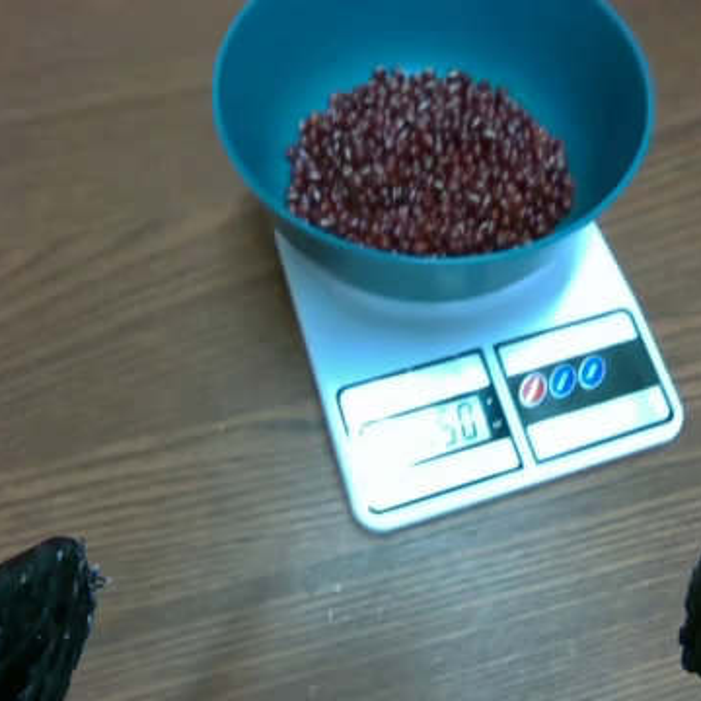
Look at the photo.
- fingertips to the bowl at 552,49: 2.7 in right, 2.7 in up and 9.7 in forward
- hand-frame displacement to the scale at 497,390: 1.7 in right, 2.6 in down and 6.8 in forward
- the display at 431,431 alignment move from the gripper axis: 0.5 in right and 3.1 in down
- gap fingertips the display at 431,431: 6.9 in
